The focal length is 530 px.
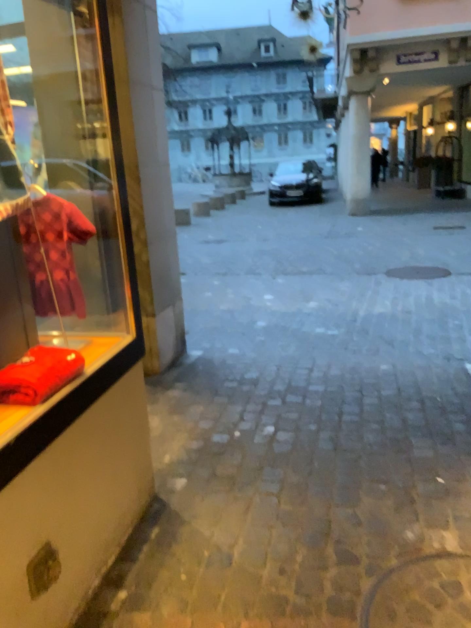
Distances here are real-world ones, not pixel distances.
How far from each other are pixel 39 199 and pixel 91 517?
1.04 m

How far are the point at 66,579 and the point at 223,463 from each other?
35.7 inches

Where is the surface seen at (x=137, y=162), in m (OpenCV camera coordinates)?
(-0.54, -0.81, 2.94)

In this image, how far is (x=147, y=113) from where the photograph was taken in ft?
9.89

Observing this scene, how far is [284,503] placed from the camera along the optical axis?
203 cm

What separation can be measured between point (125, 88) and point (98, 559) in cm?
236

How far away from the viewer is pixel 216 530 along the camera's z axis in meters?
1.91

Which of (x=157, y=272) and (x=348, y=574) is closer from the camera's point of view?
(x=348, y=574)

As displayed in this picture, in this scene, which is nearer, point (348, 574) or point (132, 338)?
point (348, 574)

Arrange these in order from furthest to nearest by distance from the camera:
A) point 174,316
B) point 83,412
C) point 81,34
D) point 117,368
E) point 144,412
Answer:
point 174,316 → point 81,34 → point 144,412 → point 117,368 → point 83,412

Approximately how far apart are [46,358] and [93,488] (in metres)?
0.46

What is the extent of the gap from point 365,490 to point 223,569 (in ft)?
2.20

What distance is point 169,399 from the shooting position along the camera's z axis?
9.83ft

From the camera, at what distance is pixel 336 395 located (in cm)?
295

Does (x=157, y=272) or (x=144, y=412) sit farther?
(x=157, y=272)

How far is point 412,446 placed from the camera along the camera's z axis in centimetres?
237

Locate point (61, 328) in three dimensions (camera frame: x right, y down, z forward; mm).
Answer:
(-666, 83, 2021)

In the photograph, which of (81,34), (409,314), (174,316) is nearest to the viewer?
(81,34)

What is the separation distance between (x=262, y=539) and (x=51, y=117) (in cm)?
257

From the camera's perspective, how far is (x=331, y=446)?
2404mm

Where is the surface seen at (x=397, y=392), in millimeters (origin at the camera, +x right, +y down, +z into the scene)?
(914, 479, 2945)

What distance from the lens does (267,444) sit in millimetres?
2459

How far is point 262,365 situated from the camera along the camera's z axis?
11.3 ft
